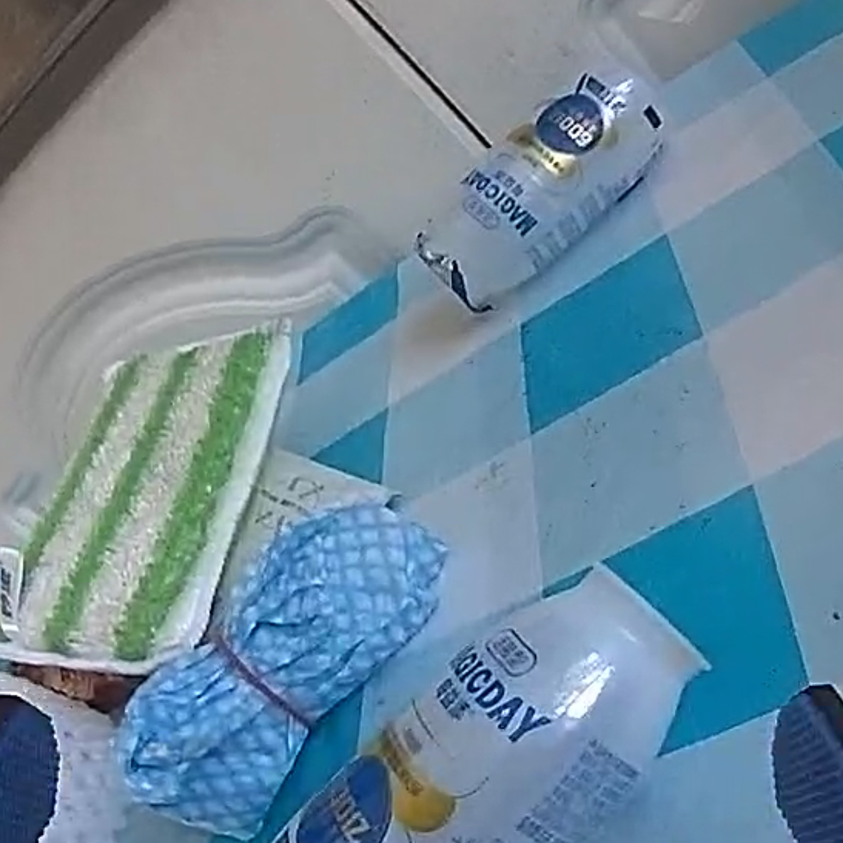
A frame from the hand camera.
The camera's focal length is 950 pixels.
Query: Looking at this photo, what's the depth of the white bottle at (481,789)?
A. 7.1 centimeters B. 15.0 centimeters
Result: B
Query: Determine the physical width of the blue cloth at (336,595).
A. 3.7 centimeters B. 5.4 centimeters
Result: A
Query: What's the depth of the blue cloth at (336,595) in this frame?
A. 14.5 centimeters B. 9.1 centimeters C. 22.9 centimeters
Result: C
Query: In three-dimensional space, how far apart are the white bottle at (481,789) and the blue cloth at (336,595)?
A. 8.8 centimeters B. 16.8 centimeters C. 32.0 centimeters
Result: A
